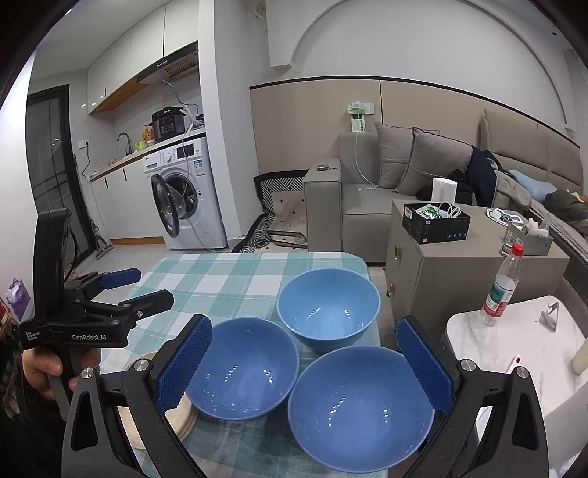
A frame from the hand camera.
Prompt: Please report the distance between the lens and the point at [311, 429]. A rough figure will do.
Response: Its depth is about 22 cm.

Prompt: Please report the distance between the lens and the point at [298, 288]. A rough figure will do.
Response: Its depth is about 42 cm.

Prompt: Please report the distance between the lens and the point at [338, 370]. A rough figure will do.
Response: Its depth is about 27 cm.

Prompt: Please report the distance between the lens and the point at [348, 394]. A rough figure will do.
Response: Its depth is about 27 cm.

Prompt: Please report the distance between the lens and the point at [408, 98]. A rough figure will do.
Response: Its depth is about 130 cm.

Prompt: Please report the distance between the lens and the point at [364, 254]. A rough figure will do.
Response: Its depth is about 124 cm.

